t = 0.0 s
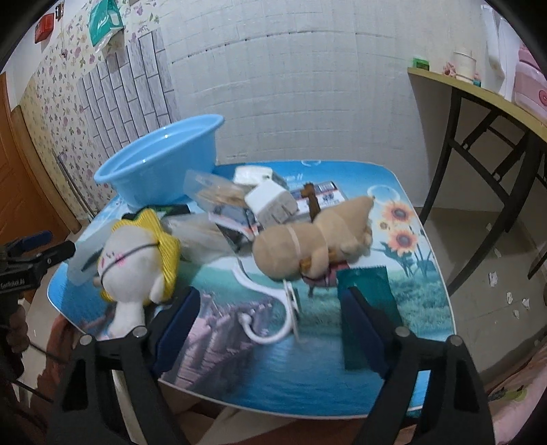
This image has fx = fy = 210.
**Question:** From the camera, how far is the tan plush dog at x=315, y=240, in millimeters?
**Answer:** 159

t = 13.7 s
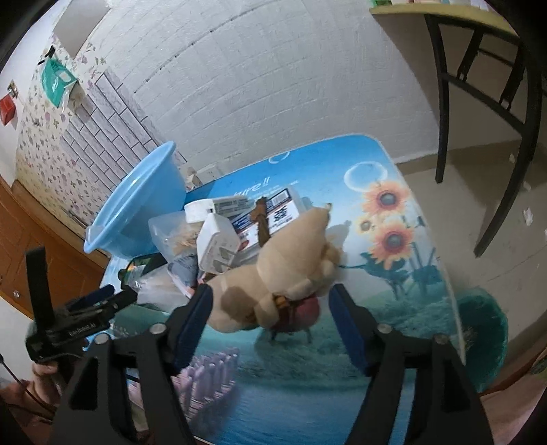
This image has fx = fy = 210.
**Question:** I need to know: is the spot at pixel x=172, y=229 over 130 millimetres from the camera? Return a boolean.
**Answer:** true

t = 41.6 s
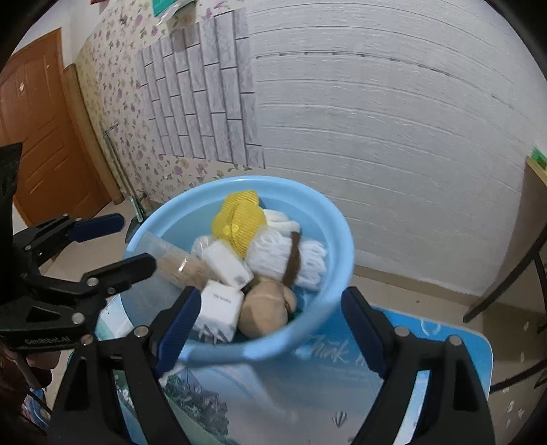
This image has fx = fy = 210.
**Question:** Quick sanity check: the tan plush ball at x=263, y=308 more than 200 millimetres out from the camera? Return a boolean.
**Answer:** false

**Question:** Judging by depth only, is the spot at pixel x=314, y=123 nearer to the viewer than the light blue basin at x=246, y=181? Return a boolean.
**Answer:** false

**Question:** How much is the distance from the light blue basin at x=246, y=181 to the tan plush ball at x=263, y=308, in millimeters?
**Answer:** 179

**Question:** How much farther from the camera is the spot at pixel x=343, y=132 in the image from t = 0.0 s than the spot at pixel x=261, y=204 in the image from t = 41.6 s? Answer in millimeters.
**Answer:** 408

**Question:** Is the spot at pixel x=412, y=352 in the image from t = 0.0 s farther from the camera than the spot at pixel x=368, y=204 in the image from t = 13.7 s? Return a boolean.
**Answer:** false

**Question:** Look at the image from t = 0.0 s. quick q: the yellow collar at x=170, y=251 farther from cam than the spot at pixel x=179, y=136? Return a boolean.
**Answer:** false

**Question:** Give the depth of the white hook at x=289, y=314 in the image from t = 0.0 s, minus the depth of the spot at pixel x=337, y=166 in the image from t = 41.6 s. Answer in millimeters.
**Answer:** -437

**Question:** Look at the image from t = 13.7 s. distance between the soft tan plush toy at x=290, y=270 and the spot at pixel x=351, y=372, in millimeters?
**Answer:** 79

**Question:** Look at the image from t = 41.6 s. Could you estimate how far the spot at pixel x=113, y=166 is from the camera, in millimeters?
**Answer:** 1364

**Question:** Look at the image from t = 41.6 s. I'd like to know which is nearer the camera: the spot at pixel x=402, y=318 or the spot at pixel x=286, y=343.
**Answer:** spot at pixel x=286, y=343

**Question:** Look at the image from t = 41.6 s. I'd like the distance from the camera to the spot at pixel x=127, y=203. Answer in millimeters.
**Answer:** 1532

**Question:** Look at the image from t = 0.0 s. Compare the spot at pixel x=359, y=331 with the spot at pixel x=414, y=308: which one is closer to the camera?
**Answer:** spot at pixel x=359, y=331

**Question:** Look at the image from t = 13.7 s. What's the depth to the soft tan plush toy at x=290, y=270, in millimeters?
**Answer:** 126

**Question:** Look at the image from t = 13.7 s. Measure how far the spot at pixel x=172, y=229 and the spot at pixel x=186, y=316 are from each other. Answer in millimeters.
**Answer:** 173

